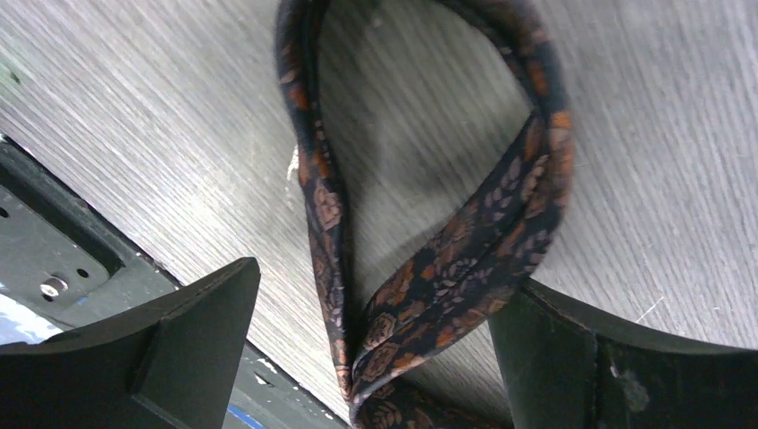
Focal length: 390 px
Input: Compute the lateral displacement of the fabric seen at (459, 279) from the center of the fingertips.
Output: right 1.2 in
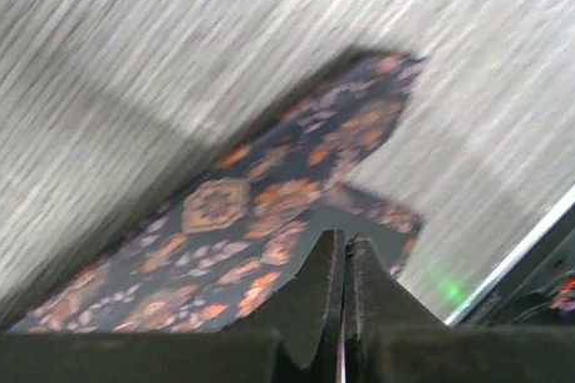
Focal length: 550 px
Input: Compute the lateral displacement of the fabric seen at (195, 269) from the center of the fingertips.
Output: left 1.7 in
